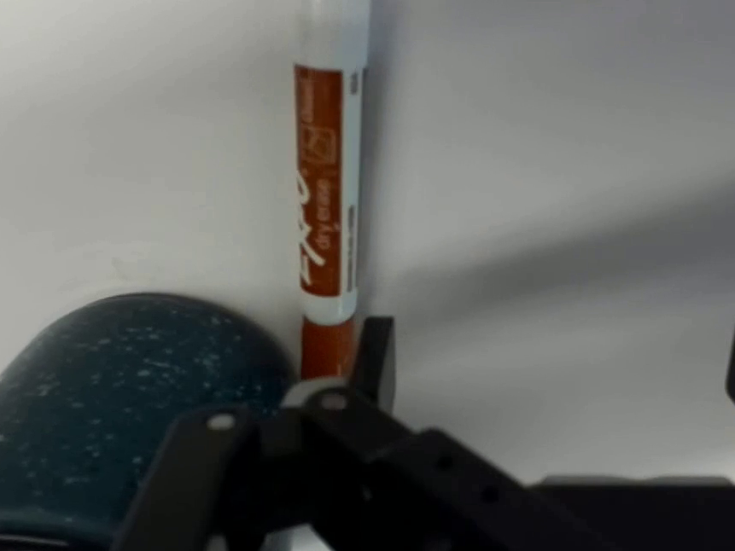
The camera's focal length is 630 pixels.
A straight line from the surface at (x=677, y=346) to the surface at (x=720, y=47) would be 10.2 centimeters long.
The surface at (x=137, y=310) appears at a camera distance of 19.6 centimeters.
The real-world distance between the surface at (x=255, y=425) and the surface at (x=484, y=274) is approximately 10.6 centimeters.
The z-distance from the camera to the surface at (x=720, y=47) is 16.0 centimeters.
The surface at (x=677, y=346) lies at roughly 21.0 centimeters from the camera.
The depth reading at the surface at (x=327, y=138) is 16.9 centimeters.
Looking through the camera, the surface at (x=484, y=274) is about 19.7 centimeters away.
